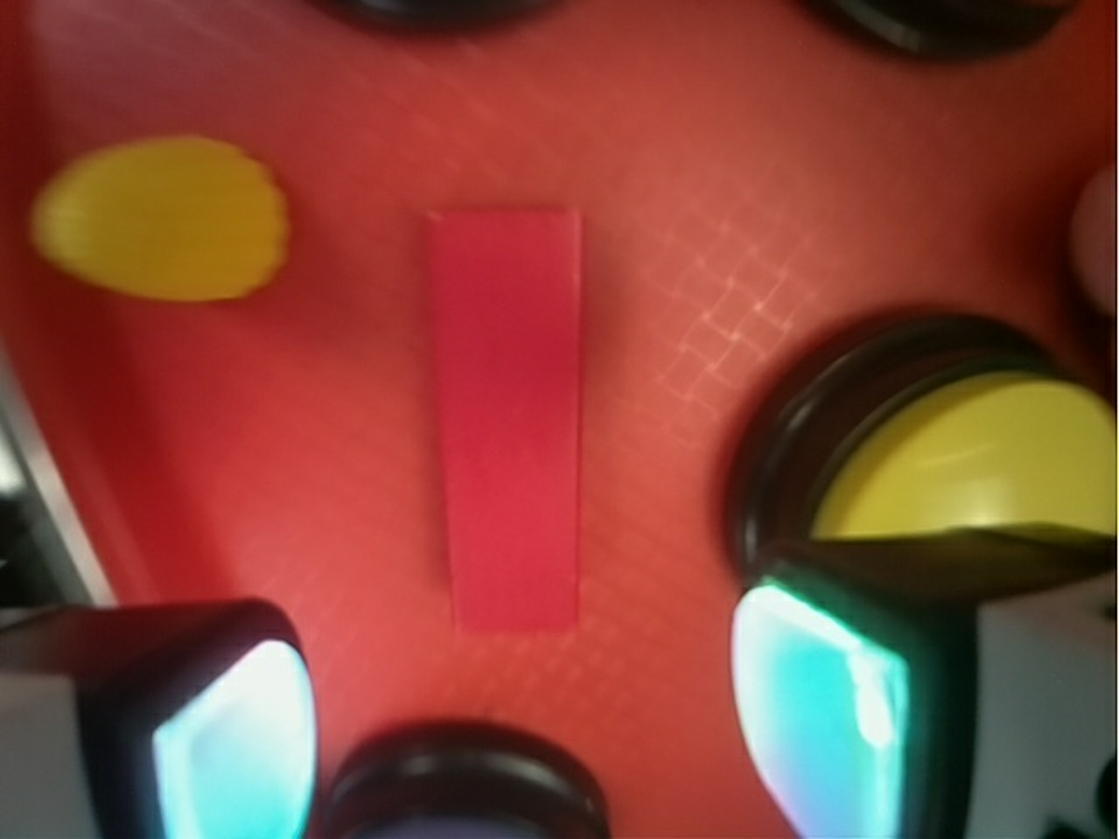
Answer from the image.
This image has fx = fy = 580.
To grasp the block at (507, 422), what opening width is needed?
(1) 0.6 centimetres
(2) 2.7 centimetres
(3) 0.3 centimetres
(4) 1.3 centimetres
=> (2) 2.7 centimetres
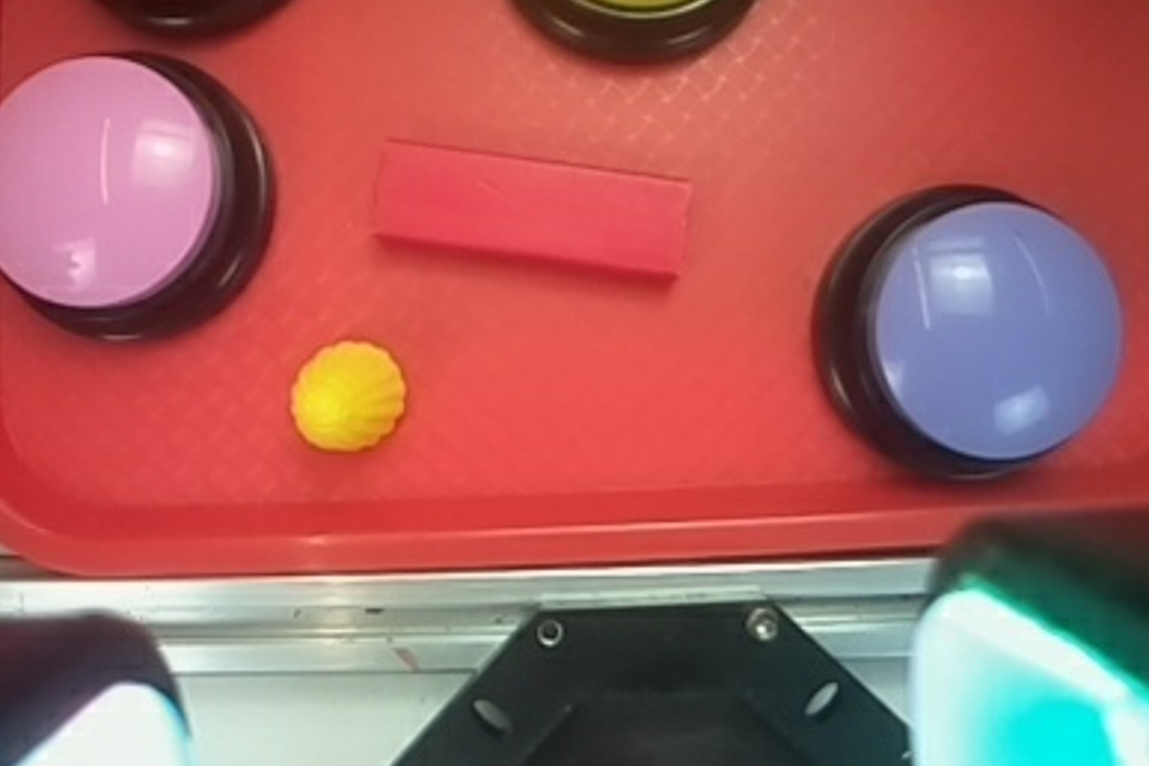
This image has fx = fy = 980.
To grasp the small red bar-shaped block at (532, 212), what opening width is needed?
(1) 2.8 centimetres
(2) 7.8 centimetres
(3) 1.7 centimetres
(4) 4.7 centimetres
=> (1) 2.8 centimetres
